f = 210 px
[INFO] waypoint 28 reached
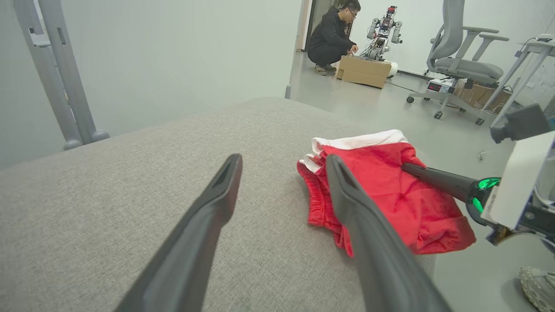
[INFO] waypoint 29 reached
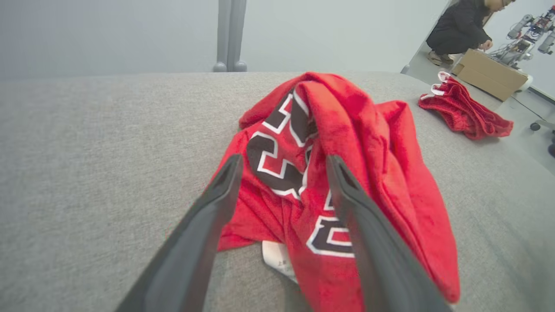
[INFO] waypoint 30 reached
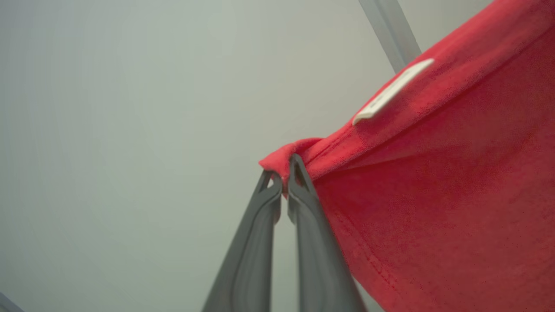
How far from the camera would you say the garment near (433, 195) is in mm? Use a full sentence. The garment near (433, 195) sits 153 millimetres from the camera.
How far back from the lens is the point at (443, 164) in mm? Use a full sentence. Measured from the camera, the point at (443, 164) is 148 millimetres away.
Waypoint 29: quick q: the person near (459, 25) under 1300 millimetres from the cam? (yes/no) no
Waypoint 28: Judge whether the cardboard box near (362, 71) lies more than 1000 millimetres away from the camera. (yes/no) yes
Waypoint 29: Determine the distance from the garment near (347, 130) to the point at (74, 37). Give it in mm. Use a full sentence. A straight line from the garment near (347, 130) to the point at (74, 37) would be 606 millimetres long.
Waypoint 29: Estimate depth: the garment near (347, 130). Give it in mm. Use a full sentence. The camera sees the garment near (347, 130) at a depth of 116 millimetres.
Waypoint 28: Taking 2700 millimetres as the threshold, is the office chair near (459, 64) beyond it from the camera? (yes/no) no
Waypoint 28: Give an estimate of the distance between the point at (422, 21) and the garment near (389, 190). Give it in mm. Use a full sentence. The vector from the point at (422, 21) to the garment near (389, 190) has a length of 3946 millimetres.
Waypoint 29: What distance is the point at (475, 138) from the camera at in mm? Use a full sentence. In camera coordinates, the point at (475, 138) has a depth of 355 millimetres.
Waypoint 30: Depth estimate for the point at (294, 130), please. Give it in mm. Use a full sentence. The camera is separated from the point at (294, 130) by 458 millimetres.
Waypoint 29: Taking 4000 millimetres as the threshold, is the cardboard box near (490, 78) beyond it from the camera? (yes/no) no
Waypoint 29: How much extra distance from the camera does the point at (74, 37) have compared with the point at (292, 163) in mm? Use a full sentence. Measured from the camera, the point at (74, 37) sits behind the point at (292, 163) by 284 millimetres.
